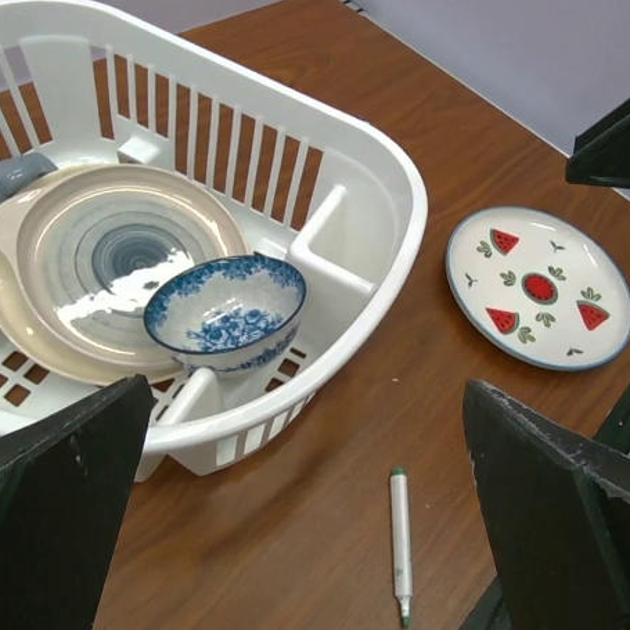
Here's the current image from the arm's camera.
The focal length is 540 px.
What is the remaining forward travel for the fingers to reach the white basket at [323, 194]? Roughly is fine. 0.31 m.
